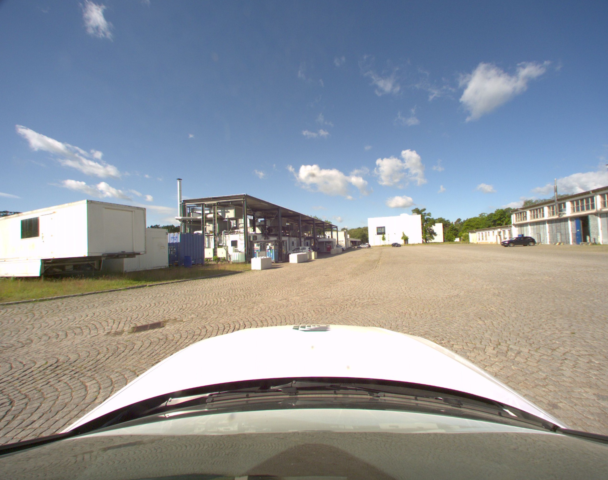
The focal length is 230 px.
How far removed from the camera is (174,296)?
808 centimetres

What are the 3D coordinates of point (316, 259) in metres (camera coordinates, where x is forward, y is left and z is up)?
(25.83, -0.87, -2.34)

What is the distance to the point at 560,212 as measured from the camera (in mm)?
36203

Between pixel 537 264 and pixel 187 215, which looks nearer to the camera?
pixel 537 264

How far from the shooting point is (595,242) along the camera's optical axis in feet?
98.4

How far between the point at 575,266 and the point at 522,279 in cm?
528

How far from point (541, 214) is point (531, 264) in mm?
43534

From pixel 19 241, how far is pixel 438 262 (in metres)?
24.5

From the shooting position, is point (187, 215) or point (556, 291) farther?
point (187, 215)

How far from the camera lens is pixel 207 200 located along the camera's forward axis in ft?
80.1

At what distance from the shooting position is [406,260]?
20138 millimetres

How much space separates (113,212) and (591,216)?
51436mm

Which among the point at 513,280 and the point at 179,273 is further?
the point at 179,273

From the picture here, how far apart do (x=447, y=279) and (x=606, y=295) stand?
3743mm

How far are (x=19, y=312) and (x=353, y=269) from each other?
1409cm

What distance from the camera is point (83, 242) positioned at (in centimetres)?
998

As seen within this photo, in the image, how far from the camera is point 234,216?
954 inches

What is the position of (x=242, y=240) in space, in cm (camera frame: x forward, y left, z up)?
(2353, 676, -18)

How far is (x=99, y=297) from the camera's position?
8.40 meters

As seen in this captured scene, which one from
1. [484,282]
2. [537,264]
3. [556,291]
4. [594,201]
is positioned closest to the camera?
[556,291]

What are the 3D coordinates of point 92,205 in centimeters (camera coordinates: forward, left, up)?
(1003, 953, 143)

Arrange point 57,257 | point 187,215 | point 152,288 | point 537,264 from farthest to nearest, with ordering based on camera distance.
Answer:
point 187,215 → point 537,264 → point 57,257 → point 152,288

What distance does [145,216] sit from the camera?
12144mm
